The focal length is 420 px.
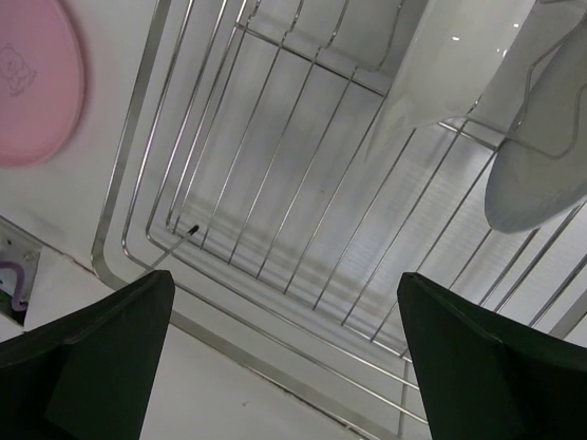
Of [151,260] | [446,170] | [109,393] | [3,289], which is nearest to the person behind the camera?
[109,393]

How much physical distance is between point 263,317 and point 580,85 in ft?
1.044

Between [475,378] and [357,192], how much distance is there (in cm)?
27.5

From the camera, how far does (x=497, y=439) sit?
8.0 centimetres

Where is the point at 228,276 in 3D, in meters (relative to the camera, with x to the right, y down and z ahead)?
(-0.065, 0.057, 0.413)

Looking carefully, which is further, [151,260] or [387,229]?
[151,260]

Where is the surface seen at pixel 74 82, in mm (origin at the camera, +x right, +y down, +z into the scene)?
(-209, -131, 391)

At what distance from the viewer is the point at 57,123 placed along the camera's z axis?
40.9 centimetres

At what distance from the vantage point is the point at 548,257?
334 mm

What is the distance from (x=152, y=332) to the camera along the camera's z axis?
0.128 metres

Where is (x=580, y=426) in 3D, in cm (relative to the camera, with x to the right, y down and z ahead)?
(4.0, 2.9, 5.8)

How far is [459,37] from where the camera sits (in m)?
0.164

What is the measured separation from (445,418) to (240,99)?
31.0 cm

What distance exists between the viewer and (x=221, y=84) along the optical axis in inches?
14.25

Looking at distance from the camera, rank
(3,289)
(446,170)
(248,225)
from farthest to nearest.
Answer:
(3,289)
(248,225)
(446,170)

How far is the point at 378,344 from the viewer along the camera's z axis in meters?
0.393

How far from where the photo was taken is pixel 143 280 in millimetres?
131

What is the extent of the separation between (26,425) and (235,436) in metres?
0.460

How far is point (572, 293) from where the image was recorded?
33.7cm

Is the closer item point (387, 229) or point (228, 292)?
point (387, 229)

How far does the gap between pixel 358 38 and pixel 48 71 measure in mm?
297

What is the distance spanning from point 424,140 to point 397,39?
0.264ft

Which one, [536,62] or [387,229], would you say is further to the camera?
[387,229]
